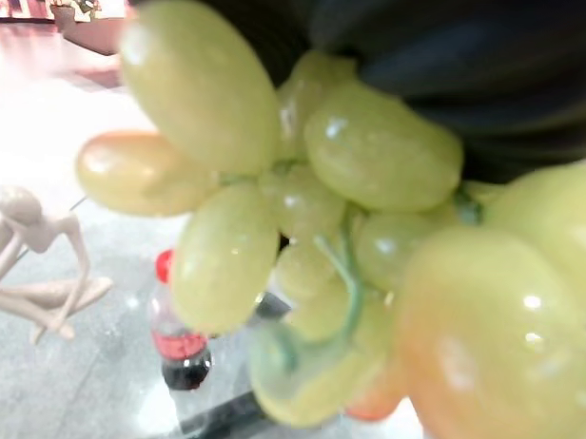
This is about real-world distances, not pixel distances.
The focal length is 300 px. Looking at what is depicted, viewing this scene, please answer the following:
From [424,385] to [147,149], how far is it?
0.269 ft

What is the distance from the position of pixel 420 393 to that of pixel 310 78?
0.072 meters

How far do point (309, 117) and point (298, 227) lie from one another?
2.8cm

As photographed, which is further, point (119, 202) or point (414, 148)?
point (119, 202)

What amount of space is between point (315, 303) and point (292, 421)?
0.103ft

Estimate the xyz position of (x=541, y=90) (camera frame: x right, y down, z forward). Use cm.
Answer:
(3.7, -1.9, 4.5)

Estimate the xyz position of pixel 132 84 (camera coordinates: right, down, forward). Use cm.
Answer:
(-3.4, -2.9, 6.5)

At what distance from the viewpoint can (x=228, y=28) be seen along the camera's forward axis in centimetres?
6.4

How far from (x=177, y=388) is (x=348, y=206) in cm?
40.7

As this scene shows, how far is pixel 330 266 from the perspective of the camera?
0.085 m

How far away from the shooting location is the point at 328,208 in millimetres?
77

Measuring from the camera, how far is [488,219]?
63 millimetres

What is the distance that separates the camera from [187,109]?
6.5 centimetres

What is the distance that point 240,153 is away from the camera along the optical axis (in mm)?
73

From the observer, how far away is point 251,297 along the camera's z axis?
8.5cm

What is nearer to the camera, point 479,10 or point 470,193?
point 479,10

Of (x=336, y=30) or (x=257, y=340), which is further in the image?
(x=257, y=340)

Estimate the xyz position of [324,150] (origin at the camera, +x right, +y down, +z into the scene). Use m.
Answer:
(0.007, -0.015, 0.067)

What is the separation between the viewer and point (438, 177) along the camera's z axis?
0.062m

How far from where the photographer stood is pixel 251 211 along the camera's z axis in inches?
3.17
